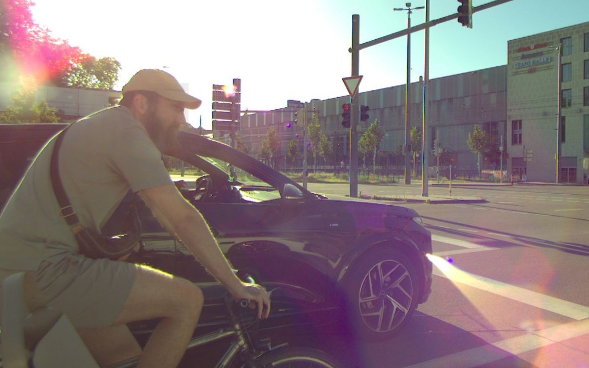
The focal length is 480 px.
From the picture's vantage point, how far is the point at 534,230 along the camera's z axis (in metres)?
9.69

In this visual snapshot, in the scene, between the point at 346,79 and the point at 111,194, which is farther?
the point at 346,79

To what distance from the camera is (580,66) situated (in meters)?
61.4

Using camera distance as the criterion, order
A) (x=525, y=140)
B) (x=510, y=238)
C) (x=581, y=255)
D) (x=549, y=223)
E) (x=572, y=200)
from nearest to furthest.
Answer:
(x=581, y=255), (x=510, y=238), (x=549, y=223), (x=572, y=200), (x=525, y=140)

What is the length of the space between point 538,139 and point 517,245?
67.0 metres

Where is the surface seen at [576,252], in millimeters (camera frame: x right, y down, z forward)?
(4603, 1075, 7531)

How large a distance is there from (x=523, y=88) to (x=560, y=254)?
2748 inches

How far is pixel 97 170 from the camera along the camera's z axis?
1.54 metres

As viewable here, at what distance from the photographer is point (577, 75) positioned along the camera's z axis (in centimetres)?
6174

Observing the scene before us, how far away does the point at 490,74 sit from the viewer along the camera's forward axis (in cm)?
7362

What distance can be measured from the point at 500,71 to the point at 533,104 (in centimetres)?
797

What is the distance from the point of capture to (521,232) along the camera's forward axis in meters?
9.46

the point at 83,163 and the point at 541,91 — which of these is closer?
the point at 83,163

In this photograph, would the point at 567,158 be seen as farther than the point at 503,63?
No

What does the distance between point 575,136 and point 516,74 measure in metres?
12.9

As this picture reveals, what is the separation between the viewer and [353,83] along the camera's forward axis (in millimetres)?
15990

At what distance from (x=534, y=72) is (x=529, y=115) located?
20.4ft

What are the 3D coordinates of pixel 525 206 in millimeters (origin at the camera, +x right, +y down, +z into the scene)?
(7580, 696, 15235)

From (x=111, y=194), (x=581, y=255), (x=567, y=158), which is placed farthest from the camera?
(x=567, y=158)

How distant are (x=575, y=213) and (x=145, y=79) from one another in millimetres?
14370

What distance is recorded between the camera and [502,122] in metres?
72.5

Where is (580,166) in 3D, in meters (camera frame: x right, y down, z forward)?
(38.79, -2.19, 61.91)

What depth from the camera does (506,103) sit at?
7103cm
